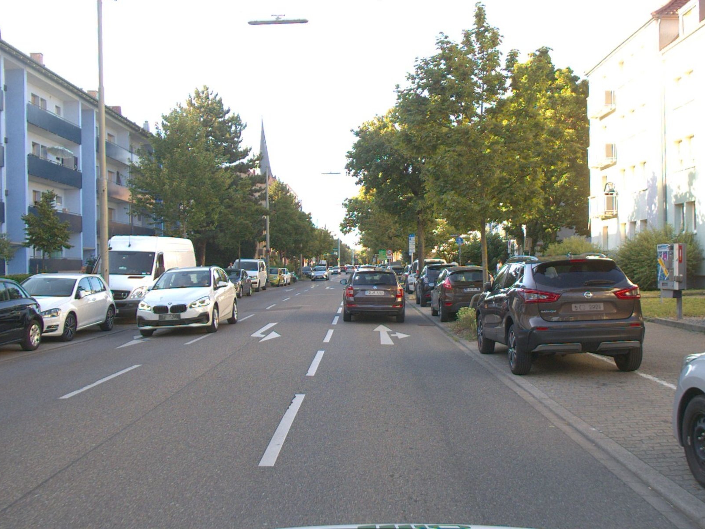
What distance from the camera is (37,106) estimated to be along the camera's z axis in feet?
145

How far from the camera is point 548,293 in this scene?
939cm

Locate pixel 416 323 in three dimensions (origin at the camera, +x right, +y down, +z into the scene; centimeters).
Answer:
(174, 153, 1927)

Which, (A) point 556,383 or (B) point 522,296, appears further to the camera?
(B) point 522,296

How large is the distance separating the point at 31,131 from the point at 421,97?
3292 centimetres

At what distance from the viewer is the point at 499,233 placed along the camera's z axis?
2336 inches

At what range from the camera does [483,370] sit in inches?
410

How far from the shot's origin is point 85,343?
15.9 meters

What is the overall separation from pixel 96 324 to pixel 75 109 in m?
33.6

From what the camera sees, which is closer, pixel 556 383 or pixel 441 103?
pixel 556 383

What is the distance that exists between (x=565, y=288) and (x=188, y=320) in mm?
10371

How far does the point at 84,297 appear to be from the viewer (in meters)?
17.3

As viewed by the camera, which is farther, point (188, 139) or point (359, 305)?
point (188, 139)

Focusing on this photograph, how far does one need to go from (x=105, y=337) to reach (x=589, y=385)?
1250 centimetres

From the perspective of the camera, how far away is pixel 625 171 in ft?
124

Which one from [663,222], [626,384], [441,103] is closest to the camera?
[626,384]

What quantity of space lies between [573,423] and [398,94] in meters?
10.6

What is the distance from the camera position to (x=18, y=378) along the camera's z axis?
10.5 m

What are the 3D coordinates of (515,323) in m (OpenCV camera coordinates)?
(2.31, 0.80, 10.02)

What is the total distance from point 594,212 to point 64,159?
32.5 metres

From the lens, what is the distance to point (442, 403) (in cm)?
786

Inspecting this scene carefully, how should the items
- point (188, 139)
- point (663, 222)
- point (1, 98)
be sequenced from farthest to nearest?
point (1, 98) → point (663, 222) → point (188, 139)

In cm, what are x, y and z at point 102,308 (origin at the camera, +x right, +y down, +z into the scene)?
(-636, 107, 1835)
